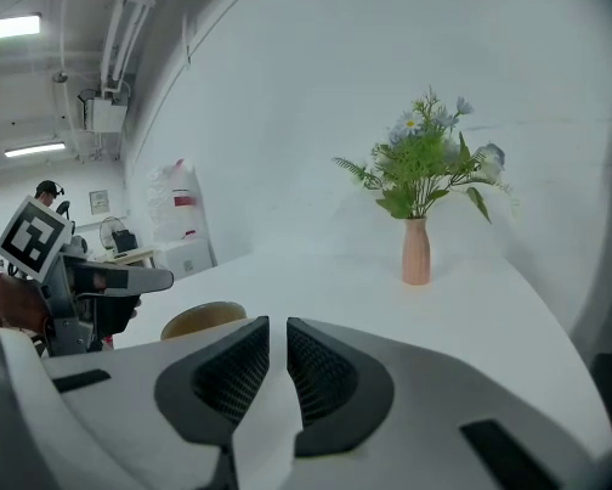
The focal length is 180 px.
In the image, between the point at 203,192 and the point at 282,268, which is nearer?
the point at 282,268

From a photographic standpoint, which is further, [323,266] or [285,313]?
[323,266]

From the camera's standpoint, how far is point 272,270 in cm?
56.5

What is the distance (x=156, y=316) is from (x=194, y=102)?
1242 millimetres

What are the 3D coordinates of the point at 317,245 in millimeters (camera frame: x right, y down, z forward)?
(40, 0, 640)

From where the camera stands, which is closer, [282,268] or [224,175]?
[282,268]

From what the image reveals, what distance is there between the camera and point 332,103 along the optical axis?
467 millimetres

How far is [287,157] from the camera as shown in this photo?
606 mm

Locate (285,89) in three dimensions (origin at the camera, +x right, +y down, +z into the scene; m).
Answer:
(-0.054, -0.553, 0.522)

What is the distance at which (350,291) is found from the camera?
380 mm

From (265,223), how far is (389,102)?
1.986ft

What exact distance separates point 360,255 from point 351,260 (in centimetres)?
3.9

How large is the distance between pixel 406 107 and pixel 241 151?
654 mm

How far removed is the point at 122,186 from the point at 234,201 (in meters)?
4.987

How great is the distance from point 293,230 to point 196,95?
1.093 meters

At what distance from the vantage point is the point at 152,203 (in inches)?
33.31

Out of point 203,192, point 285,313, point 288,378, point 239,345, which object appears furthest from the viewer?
point 203,192

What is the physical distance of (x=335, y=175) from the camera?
1.756 feet

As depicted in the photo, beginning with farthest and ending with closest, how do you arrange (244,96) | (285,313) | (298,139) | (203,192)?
(203,192) → (244,96) → (298,139) → (285,313)

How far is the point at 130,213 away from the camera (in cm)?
318.6

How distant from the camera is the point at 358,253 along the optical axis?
0.566 meters

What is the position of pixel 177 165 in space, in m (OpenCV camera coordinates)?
(-0.805, -0.499, 0.925)

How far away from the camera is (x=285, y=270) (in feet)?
1.803
